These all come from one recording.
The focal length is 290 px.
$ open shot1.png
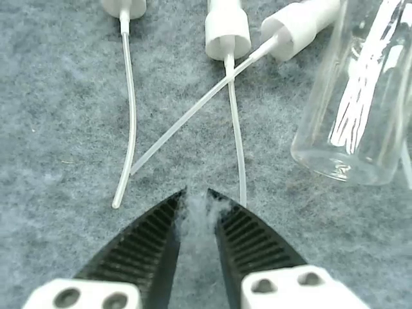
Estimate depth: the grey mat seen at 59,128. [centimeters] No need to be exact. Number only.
16

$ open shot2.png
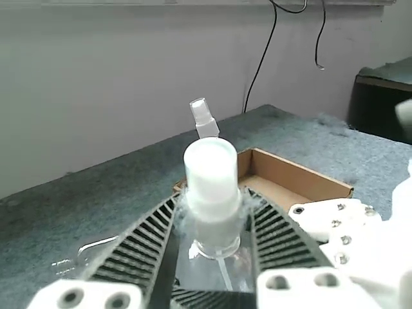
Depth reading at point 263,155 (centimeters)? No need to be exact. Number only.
44

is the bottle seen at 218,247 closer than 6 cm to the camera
No.

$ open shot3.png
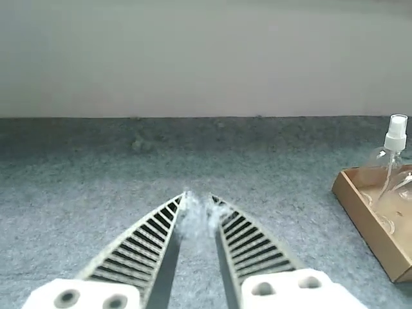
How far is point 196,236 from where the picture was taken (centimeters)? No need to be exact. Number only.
12

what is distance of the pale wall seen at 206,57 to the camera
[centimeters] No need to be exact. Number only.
49

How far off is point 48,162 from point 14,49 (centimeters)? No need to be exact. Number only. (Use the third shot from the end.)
7

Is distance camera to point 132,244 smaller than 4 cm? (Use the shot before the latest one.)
No.

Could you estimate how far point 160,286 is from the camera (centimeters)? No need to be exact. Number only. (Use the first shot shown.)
9

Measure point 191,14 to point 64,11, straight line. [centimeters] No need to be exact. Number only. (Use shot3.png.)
18

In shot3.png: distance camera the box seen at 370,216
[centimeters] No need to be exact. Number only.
38

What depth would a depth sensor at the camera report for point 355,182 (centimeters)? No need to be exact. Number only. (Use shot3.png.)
43

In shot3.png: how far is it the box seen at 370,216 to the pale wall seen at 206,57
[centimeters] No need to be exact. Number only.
34

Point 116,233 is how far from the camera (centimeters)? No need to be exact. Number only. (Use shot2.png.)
35

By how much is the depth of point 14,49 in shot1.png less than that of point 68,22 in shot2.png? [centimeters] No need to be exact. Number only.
24

